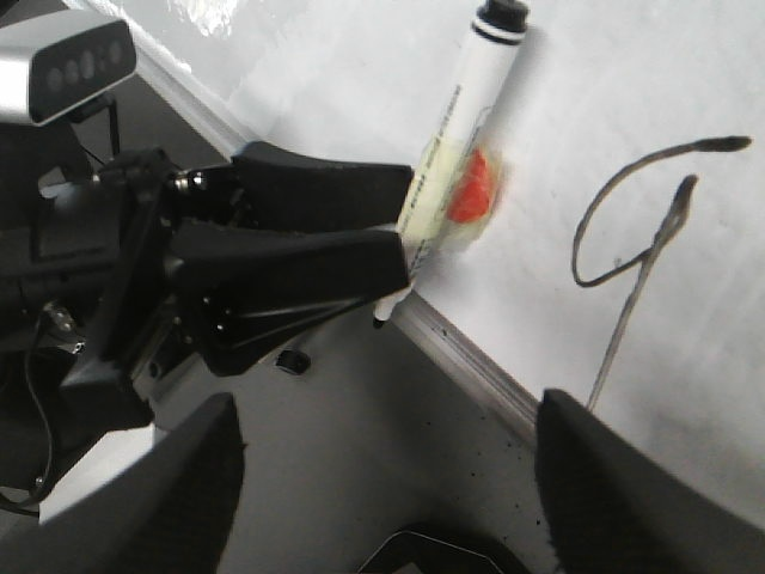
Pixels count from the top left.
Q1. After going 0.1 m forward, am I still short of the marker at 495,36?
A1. no

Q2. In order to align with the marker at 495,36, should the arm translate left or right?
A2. right

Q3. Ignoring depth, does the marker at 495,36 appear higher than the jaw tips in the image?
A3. yes

